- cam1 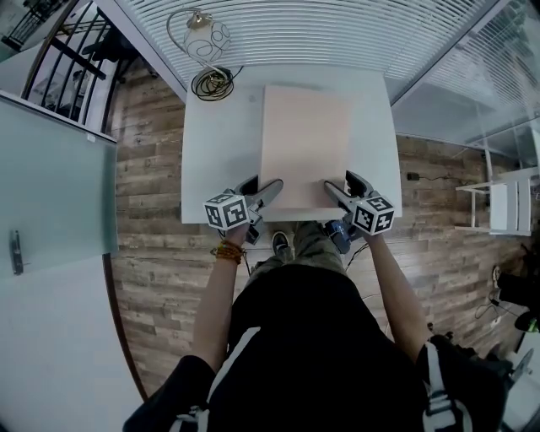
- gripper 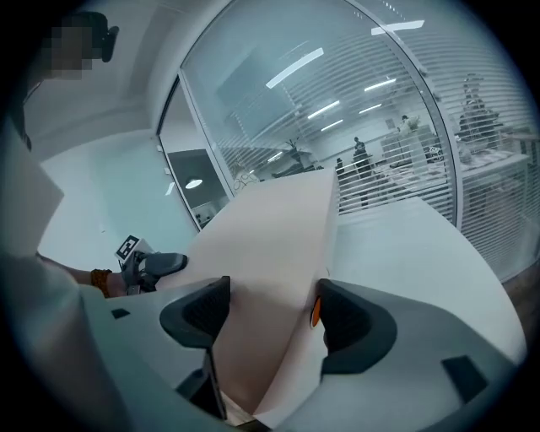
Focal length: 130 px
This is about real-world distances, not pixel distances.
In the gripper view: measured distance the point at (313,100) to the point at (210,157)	68.9 centimetres
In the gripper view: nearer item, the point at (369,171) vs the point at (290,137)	The point at (369,171)
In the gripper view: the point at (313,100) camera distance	40.7 centimetres
